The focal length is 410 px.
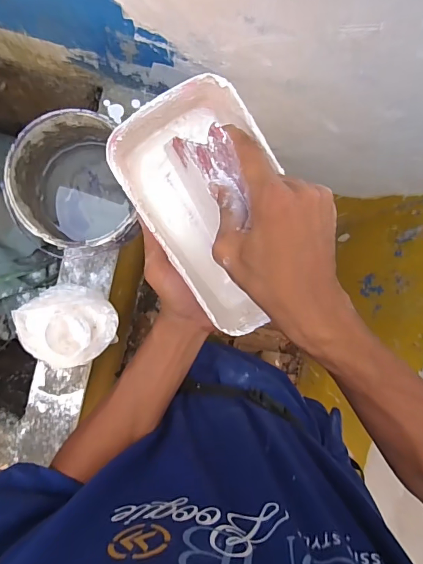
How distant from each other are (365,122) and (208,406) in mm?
508

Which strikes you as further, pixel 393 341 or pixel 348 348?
pixel 393 341

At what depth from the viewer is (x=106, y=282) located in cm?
75.3

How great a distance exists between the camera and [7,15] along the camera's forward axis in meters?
0.61

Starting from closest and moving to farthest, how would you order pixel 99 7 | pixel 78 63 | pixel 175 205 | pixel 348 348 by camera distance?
pixel 348 348 < pixel 175 205 < pixel 99 7 < pixel 78 63

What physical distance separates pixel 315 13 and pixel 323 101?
7.81 inches

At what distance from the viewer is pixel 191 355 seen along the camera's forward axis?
1.353 ft

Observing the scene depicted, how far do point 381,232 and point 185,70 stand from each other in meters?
0.74

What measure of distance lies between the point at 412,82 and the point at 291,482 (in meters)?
0.49

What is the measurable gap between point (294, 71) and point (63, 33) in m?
0.35

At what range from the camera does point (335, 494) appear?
355 mm

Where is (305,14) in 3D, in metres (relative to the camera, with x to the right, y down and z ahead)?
(0.102, -0.289, 0.449)

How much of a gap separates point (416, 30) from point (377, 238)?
0.77 m

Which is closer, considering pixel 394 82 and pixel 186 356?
pixel 186 356

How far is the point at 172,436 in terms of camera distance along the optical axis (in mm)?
420

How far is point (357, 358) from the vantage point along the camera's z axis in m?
0.29

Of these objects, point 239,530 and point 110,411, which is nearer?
point 239,530

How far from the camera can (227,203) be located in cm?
29.5

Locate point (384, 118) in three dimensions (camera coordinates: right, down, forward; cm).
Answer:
(26.8, -25.3, 64.1)

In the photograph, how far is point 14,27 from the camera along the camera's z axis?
63.1cm

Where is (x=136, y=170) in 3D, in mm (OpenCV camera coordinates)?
(-67, -99, 369)

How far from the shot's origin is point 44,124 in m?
0.57

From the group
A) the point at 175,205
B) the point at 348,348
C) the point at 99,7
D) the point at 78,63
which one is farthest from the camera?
the point at 78,63
